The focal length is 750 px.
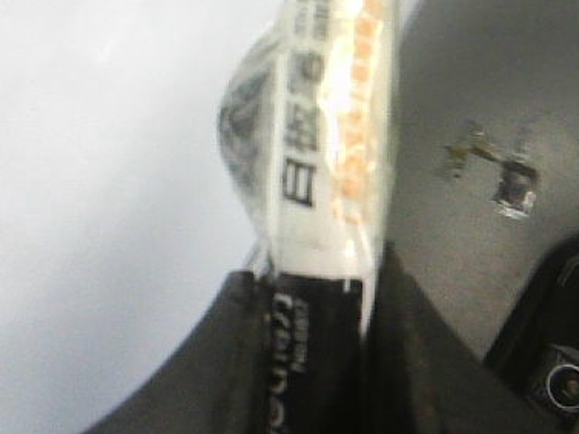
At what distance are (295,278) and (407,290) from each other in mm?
18

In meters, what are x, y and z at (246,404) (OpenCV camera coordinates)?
(-0.005, 0.021, 0.089)

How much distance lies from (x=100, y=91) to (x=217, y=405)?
254mm

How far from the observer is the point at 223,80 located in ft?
1.18

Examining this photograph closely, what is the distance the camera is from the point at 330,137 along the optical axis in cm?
10.6

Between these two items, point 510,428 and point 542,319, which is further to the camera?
point 542,319

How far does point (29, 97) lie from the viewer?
295mm

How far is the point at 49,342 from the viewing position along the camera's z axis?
35.5 cm

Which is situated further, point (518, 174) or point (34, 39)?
point (518, 174)

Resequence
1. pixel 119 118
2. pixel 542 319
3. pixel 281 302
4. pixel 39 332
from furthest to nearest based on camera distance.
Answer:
pixel 542 319 → pixel 39 332 → pixel 119 118 → pixel 281 302

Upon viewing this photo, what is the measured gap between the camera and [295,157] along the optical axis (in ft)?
0.35

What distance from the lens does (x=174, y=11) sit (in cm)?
32.3

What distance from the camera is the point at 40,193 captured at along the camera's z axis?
1.040 feet

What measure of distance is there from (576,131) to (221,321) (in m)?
1.04

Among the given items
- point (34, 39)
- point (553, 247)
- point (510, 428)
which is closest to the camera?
point (510, 428)

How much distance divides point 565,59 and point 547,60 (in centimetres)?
2.7

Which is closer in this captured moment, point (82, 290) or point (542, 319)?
point (82, 290)

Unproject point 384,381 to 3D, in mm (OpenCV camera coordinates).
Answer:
(13, 22, 104)

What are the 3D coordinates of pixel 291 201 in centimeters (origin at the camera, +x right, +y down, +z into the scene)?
(0.0, -0.2, 10.8)

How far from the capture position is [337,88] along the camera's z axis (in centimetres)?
10.5

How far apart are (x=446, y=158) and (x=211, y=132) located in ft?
2.45

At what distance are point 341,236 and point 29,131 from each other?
22.5cm

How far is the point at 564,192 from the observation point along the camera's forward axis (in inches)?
41.10
